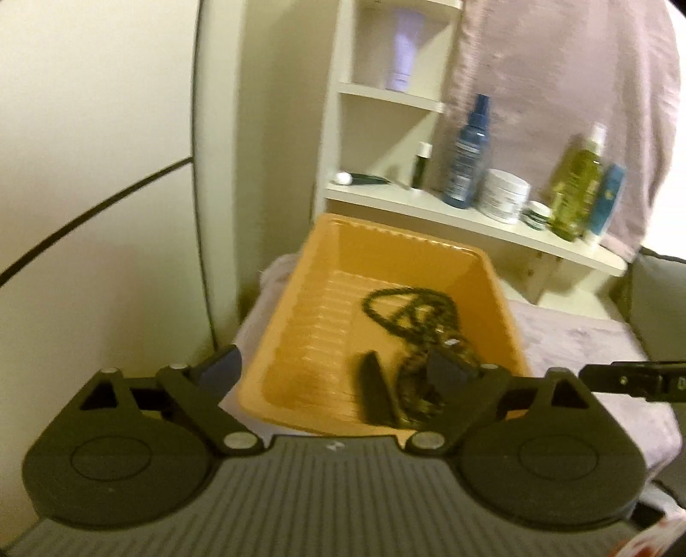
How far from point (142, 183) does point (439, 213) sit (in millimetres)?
398

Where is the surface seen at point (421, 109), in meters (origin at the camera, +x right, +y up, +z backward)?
(0.123, 0.237, -0.405)

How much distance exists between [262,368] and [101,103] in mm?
350

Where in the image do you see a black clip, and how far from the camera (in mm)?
[375,394], 261 mm

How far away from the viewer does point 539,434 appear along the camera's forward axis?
53 mm

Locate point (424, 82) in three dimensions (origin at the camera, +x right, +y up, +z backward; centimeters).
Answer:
(12.6, 27.3, -38.1)

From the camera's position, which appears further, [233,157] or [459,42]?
[233,157]

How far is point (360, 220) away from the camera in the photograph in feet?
1.271

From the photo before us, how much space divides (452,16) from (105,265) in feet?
1.850

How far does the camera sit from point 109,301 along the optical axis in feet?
1.158

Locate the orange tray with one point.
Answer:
(300, 307)

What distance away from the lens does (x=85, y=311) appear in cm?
31.0

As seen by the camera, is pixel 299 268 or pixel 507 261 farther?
pixel 507 261

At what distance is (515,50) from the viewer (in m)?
0.311

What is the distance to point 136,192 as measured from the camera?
1.176ft

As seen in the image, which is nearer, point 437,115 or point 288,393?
point 288,393

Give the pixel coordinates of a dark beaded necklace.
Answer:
(407, 306)

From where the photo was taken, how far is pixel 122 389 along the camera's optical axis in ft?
0.231

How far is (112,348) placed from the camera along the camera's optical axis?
1.196 feet

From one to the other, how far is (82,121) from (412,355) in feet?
1.458
